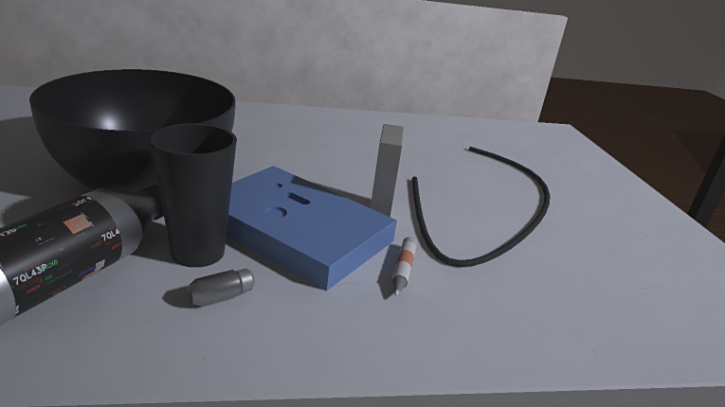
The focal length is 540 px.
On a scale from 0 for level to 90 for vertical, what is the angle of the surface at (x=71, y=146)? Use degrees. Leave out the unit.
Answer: 84
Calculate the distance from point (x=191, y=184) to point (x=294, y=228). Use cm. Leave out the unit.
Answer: 11
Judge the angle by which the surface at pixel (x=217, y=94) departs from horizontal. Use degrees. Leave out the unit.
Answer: 87
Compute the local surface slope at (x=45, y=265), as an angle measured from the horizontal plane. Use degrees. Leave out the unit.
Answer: 67
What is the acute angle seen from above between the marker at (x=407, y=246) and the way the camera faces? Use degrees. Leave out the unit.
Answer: 9
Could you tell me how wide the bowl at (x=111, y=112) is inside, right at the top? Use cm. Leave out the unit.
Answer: 19
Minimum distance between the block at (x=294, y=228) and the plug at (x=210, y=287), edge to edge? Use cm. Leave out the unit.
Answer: 4
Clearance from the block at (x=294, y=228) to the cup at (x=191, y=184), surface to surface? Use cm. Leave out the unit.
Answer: 1
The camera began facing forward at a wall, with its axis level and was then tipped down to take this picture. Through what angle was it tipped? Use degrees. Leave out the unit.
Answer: 28
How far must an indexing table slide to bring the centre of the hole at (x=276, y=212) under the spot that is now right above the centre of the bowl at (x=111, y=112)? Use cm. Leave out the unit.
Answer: 18
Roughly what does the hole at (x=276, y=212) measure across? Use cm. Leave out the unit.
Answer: 2
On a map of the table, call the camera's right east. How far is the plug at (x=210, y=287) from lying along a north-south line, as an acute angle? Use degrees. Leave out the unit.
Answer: 53
